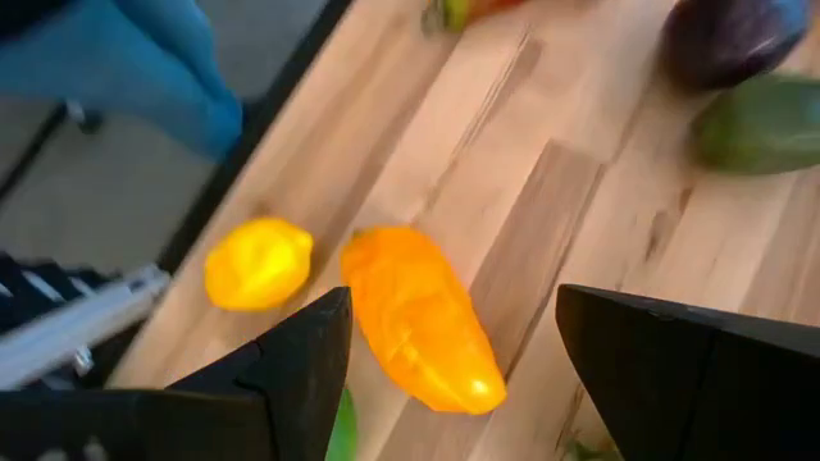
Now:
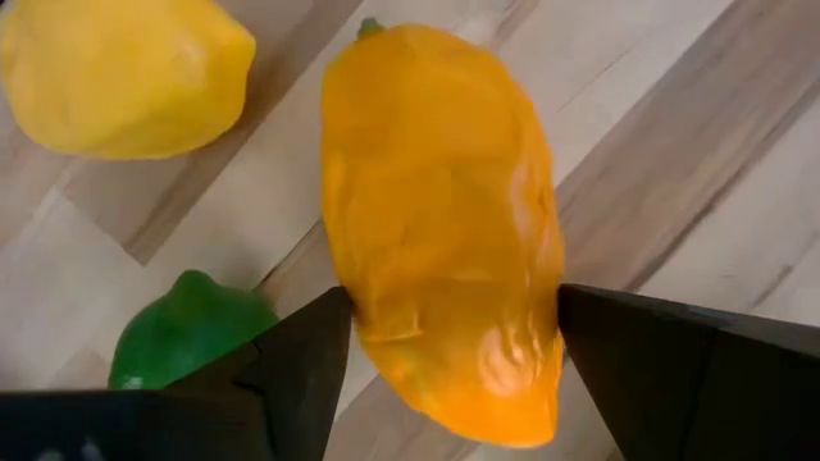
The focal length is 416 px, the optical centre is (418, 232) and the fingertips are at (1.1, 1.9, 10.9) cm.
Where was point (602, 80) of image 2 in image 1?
[486, 215]
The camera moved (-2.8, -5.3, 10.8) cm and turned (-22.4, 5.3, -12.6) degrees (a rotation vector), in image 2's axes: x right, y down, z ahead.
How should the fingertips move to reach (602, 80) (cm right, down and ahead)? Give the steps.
Same point in image 1: (486, 215)
Lens distortion: small
Without the rotation = (486, 215) rotated by (22.4, -5.3, 12.6) degrees = (472, 56)
Disparity in x = 472 - 602 = -130 px
Pixels from centre = 472 - 418 = 54 px
Depth = (focal length * move right - pixels from centre * move ahead) / disparity = (416 * (-2.8) - 54 * 10.8) / (-130) = (-1164.8 - 583.2) / (-130) = -1748 / (-130) = 13.4 cm
Right of the camera = (x - centre x) * depth / focal length = (602 - 418) * 13.4 / 416 = 5.9 cm
Down from the camera = (y - centre y) * depth / focal length = (80 - 232) * 13.4 / 416 = -4.9 cm
From the fingertips = (right, down, depth) - fingertips = (5.9, -4.9, 13.4) - (1.1, 1.9, 10.9) = (4.8, -6.8, 2.5) cm
Between the fingers? no
